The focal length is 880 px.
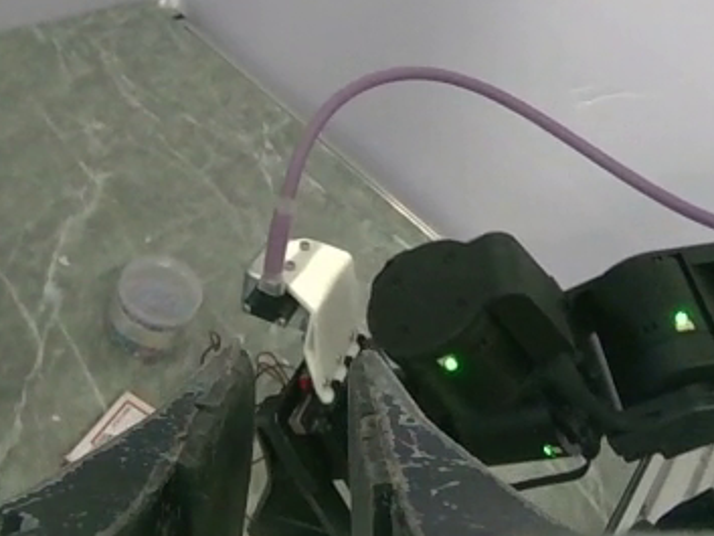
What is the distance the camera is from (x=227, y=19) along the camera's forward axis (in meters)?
0.995

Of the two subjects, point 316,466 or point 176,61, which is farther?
point 176,61

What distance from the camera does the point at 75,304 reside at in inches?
25.37

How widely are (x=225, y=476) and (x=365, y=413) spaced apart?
19 mm

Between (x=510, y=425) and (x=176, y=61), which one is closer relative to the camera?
(x=510, y=425)

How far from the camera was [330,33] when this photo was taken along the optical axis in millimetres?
932

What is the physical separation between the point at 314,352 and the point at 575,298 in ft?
0.412

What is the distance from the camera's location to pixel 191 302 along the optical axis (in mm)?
632

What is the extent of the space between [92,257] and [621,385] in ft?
1.470

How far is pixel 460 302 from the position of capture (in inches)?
14.11

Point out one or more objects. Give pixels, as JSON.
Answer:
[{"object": "small clear jar", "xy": [154, 304]}]

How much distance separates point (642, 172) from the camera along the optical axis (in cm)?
81.8

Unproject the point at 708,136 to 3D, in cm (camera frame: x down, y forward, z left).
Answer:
(-11.6, 77.3, -30.9)

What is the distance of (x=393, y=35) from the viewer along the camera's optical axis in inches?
35.17

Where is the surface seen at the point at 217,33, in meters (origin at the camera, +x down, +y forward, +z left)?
(-0.274, 1.013, 0.163)

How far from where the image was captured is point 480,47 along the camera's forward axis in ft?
2.788

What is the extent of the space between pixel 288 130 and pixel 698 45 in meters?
0.402

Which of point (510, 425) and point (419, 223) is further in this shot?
point (419, 223)
